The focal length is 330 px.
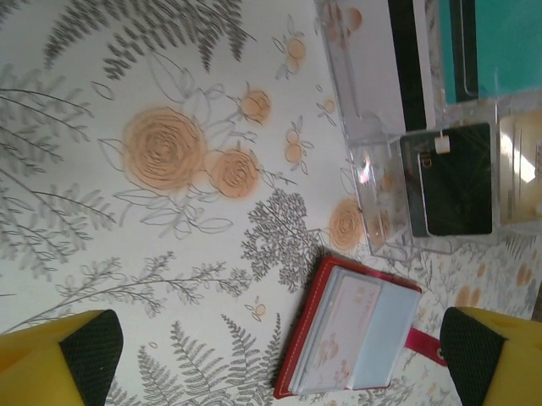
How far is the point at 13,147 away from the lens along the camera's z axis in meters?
0.12

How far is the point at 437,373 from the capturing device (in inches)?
15.81

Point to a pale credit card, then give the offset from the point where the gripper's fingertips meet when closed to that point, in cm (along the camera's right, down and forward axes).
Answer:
(347, 334), offset (5.5, 6.7, 16.0)

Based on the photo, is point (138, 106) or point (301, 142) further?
point (301, 142)

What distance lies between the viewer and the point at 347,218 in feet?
0.81

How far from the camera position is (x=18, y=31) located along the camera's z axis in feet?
0.39

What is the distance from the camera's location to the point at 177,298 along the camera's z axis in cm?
17.6

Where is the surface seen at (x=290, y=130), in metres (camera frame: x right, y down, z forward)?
(0.010, -0.045, 0.202)

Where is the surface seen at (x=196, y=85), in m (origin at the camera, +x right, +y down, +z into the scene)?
(-0.038, -0.058, 0.162)

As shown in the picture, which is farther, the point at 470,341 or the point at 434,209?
the point at 434,209

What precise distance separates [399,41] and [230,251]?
0.512 feet

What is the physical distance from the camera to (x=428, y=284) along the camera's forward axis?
0.35m

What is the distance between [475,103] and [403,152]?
52 millimetres

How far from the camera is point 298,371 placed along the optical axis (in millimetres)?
231

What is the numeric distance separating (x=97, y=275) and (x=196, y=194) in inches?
2.33

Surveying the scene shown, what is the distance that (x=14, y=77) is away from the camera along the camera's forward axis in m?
0.12

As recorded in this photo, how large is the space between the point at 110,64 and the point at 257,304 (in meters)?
0.15

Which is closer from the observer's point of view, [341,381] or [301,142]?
[301,142]
